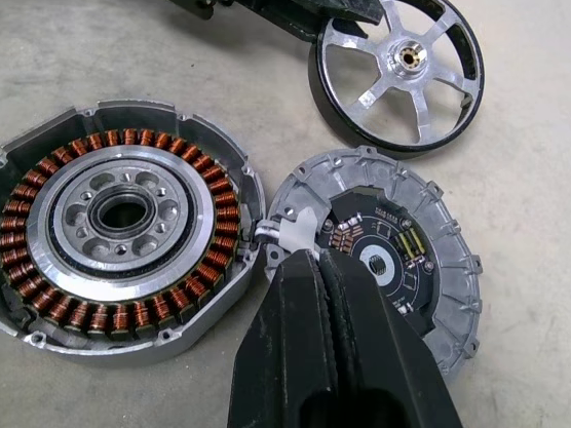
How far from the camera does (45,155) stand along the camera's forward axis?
5.39 inches

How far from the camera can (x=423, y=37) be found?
0.18m

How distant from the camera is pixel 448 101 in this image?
20.3 centimetres

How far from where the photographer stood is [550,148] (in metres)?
0.21

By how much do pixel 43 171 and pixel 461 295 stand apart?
0.15 meters

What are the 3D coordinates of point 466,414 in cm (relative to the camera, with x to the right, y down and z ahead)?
(5.9, 6.5, 13.4)

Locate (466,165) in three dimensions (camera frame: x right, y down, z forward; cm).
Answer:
(8.2, -2.2, 19.0)

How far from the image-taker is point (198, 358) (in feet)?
0.42

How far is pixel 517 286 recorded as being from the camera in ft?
0.53

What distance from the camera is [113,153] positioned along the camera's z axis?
0.446 ft

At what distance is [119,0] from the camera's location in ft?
0.67

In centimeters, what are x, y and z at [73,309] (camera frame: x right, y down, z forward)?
(-6.0, 2.7, 11.2)

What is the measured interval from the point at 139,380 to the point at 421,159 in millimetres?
144

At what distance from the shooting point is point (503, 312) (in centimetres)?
15.5

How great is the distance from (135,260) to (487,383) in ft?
0.40

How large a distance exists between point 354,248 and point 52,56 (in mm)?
158

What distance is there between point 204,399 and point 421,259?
0.09m

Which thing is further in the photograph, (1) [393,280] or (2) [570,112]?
(2) [570,112]

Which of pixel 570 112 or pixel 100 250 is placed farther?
pixel 570 112

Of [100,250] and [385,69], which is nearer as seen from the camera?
[100,250]

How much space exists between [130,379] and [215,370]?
26 mm
